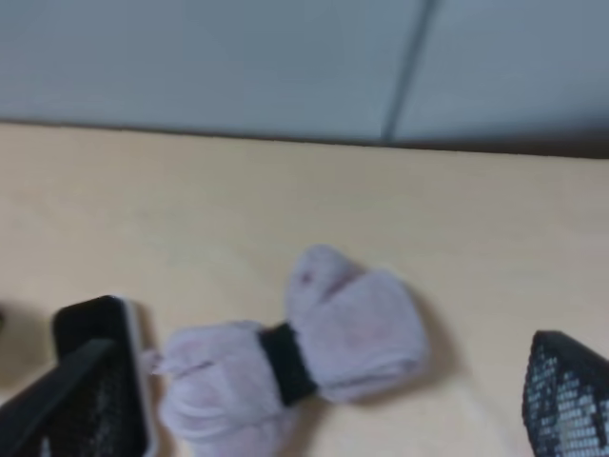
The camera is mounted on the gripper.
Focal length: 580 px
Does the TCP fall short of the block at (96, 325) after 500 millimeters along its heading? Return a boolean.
false
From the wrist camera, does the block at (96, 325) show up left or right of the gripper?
left
